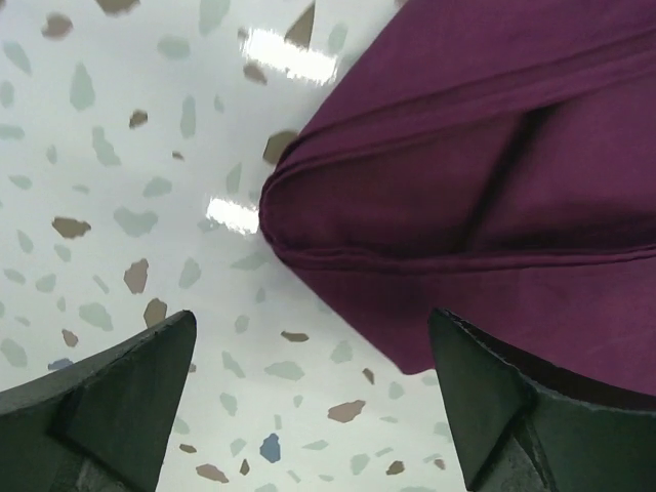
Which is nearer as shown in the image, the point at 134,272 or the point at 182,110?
the point at 182,110

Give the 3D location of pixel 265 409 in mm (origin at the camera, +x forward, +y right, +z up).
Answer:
(225, -39, -91)

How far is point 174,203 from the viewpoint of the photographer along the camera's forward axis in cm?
19.1

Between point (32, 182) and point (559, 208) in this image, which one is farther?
point (32, 182)

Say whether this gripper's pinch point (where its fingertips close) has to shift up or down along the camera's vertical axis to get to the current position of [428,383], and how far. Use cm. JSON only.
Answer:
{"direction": "down", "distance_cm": 4.7}

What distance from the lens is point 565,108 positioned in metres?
0.15

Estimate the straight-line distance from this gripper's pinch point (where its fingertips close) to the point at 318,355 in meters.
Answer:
0.07

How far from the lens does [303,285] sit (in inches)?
7.87

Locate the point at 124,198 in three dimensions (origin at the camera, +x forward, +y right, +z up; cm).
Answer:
(19.3, -10.2, 2.5)

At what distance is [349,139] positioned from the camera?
0.16m

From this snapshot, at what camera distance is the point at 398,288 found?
17.8 cm

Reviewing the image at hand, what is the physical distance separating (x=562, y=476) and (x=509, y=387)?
20mm

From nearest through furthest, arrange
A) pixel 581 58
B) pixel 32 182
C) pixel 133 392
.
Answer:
pixel 133 392 < pixel 581 58 < pixel 32 182

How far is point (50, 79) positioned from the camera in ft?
0.58

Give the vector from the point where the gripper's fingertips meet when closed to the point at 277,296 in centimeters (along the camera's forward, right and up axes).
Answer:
(5.5, -2.1, 0.0)

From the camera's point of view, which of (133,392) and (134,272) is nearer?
(133,392)

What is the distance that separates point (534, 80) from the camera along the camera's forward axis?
0.14 metres

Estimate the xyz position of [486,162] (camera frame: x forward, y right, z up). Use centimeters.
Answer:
(17.3, 6.6, 3.8)

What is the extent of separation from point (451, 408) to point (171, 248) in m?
0.15

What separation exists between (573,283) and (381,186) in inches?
3.80

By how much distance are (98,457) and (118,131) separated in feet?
0.48

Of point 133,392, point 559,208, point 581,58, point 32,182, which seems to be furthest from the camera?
point 32,182

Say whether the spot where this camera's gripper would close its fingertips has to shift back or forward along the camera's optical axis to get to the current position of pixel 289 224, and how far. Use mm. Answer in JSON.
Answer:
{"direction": "forward", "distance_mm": 31}

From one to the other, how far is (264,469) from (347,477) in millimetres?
50

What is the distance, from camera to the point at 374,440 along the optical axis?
22.6cm

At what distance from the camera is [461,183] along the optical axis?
6.92 inches

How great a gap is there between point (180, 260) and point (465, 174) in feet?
0.47
